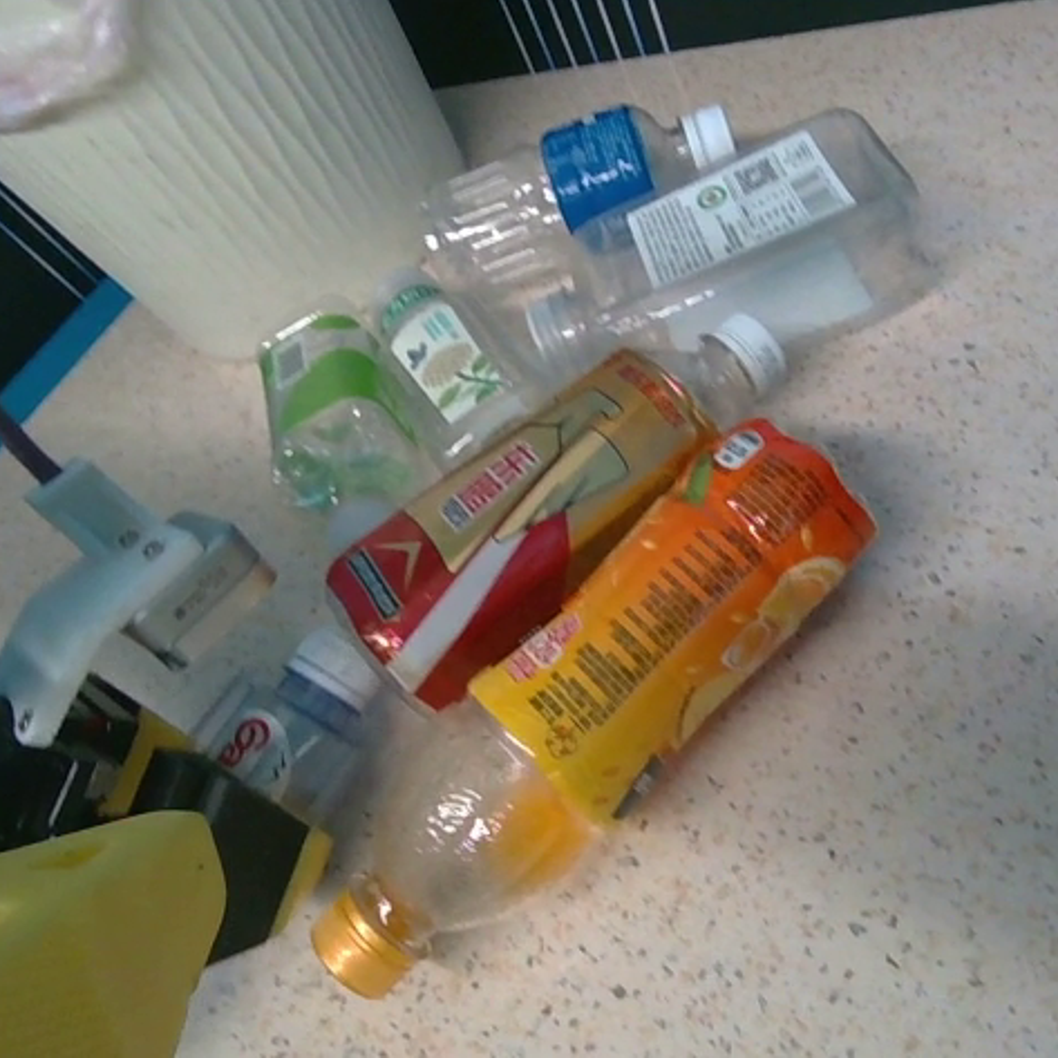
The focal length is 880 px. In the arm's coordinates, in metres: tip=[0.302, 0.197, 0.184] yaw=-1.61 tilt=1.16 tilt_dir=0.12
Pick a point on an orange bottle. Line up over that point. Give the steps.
Orange bottle: at (667, 622)
Going straight down, the gripper lands: below the image
Offset right in the image ≈ -0.033 m
Offset up in the image ≈ 0.103 m
Image right, in the arm's axes = (cos(yaw), sin(yaw)) = (cos(-1.61), sin(-1.61)) = (-0.039, -0.999)
Image up, in the arm's axes = (-sin(yaw), cos(yaw)) = (0.999, -0.039)
Move = offset right × image right + offset up × image up = -0.033 × (-0.039, -0.999) + 0.103 × (0.999, -0.039) = (0.104, 0.029) m
Target = tip + move = (0.302, 0.197) + (0.104, 0.029) = (0.406, 0.226) m
Length of the move = √(0.104² + 0.029²) = 0.108 m
Lined up already (within 0.02 m)? 0.108 ≥ 0.02, so no
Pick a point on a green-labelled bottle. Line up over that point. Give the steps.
Green-labelled bottle: at (343, 399)
Going straight down, the gripper lands: below the image
Offset right in the image ≈ -0.175 m
Offset up in the image ≈ 0.244 m
Image right, in the arm's axes = (cos(yaw), sin(yaw)) = (cos(-1.61), sin(-1.61)) = (-0.039, -0.999)
Image up, in the arm's axes = (-sin(yaw), cos(yaw)) = (0.999, -0.039)
Move = offset right × image right + offset up × image up = -0.175 × (-0.039, -0.999) + 0.244 × (0.999, -0.039) = (0.251, 0.165) m
Target = tip + move = (0.302, 0.197) + (0.251, 0.165) = (0.553, 0.362) m
Length of the move = √(0.251² + 0.165²) = 0.300 m
Lined up already (within 0.02 m)? 0.300 ≥ 0.02, so no
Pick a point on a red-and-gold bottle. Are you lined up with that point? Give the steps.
Red-and-gold bottle: at (511, 555)
Going straight down, the gripper lands: below the image
Offset right in the image ≈ -0.086 m
Offset up in the image ≈ 0.139 m
Image right, in the arm's axes = (cos(yaw), sin(yaw)) = (cos(-1.61), sin(-1.61)) = (-0.039, -0.999)
Image up, in the arm's axes = (-sin(yaw), cos(yaw)) = (0.999, -0.039)
Move = offset right × image right + offset up × image up = -0.086 × (-0.039, -0.999) + 0.139 × (0.999, -0.039) = (0.142, 0.080) m
Target = tip + move = (0.302, 0.197) + (0.142, 0.080) = (0.444, 0.277) m
Length of the move = √(0.142² + 0.080²) = 0.163 m
Lined up (within 0.02 m)? 0.163 ≥ 0.02, so no
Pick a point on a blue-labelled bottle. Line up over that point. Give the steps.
Blue-labelled bottle: at (589, 175)
Going straight down, the gripper lands: below the image
Offset right in the image ≈ -0.066 m
Offset up in the image ≈ 0.357 m
Image right, in the arm's axes = (cos(yaw), sin(yaw)) = (cos(-1.61), sin(-1.61)) = (-0.039, -0.999)
Image up, in the arm's axes = (-sin(yaw), cos(yaw)) = (0.999, -0.039)
Move = offset right × image right + offset up × image up = -0.066 × (-0.039, -0.999) + 0.357 × (0.999, -0.039) = (0.359, 0.052) m
Target = tip + move = (0.302, 0.197) + (0.359, 0.052) = (0.661, 0.249) m
Length of the move = √(0.359² + 0.052²) = 0.363 m
Lined up already (within 0.02 m)? 0.363 ≥ 0.02, so no
